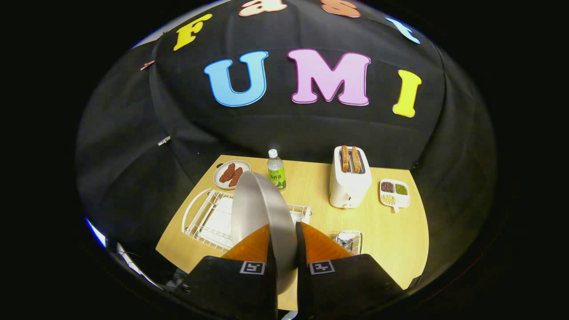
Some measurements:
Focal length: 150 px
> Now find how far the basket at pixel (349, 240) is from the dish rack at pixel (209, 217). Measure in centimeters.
approximately 52.0 cm
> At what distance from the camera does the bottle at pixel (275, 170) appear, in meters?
approximately 0.506 m
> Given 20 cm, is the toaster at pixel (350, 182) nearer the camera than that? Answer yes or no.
no
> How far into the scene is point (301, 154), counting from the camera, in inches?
approximately 31.2 in
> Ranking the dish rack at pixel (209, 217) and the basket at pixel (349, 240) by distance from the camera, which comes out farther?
the dish rack
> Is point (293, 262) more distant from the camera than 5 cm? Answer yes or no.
yes
